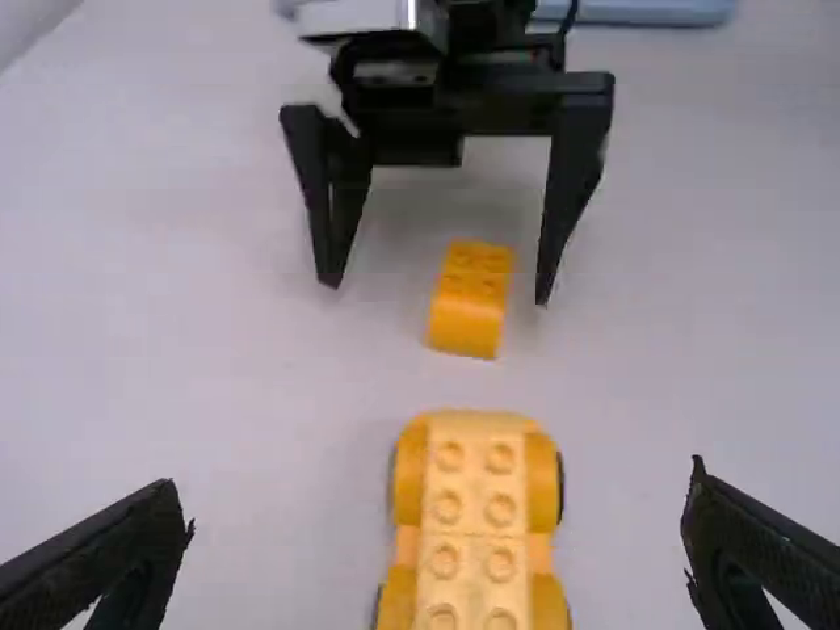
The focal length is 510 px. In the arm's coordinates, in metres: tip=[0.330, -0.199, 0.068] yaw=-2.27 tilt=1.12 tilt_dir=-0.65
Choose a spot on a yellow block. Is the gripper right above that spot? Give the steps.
Yellow block: at (467, 302)
Where the gripper would land: (459, 580)
Gap right in the picture ≈ 0.007 m
Gap up in the picture ≈ 0.113 m
Picture right, in the arm's axes = (cos(yaw), sin(yaw)) = (cos(-2.27), sin(-2.27)) = (-0.644, -0.765)
Picture up, in the arm's axes = (-sin(yaw), cos(yaw)) = (0.765, -0.644)
Move = gap right * picture right + gap up * picture up = 0.007 * (-0.644, -0.765) + 0.113 * (0.765, -0.644) = (0.082, -0.078) m
Goal = tip + move = (0.330, -0.199) + (0.082, -0.078) = (0.412, -0.277) m
Length of the move = sqrt(0.082^2 + (-0.078)^2) = 0.113 m
Lined up (within 0.02 m)? 0.113 >= 0.02, so no
